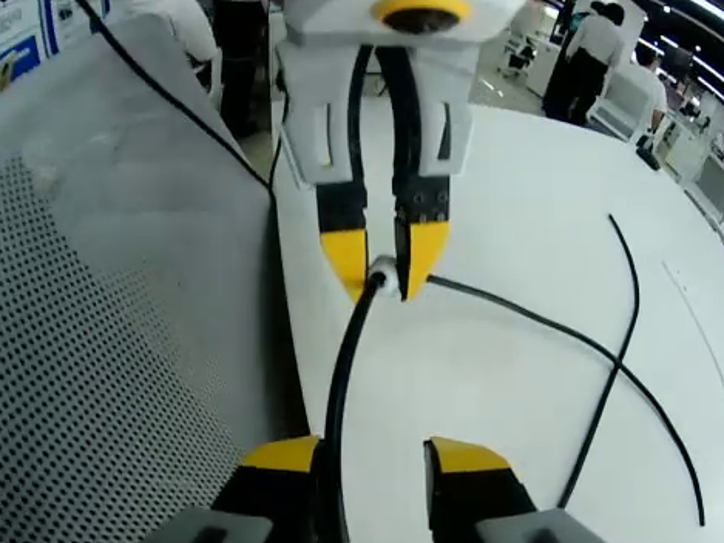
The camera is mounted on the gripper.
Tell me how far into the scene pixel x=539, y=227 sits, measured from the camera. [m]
0.359 meters.
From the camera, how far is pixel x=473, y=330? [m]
0.259 meters.
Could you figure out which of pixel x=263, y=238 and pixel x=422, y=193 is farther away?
Pixel x=263, y=238.
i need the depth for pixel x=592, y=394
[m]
0.224 meters.
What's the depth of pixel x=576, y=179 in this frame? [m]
0.466 meters.
